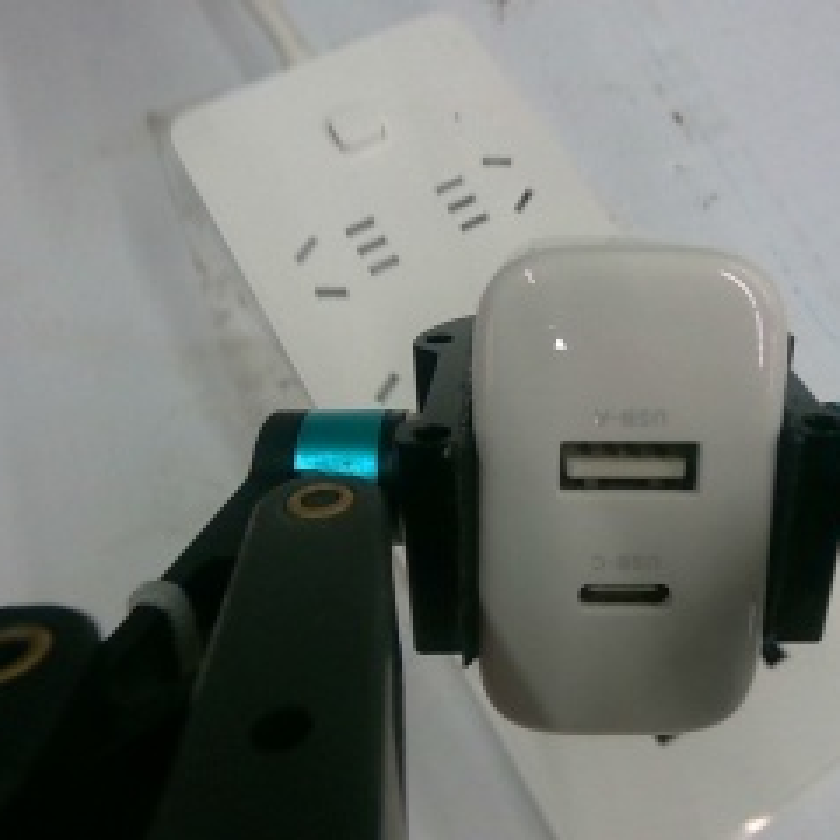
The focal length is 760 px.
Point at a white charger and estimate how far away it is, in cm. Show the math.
Position in the image: (631, 334)
Opposite edges: (630, 243), (630, 729)
Apparent size = 729 - 243 = 486 px
True size: about 6.0 cm
Depth = focal length * true size / apparent size = 760 * 6.0 / 486 = 9.4 cm
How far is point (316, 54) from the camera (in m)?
0.241
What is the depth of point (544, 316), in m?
0.086
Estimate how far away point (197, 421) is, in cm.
19.7
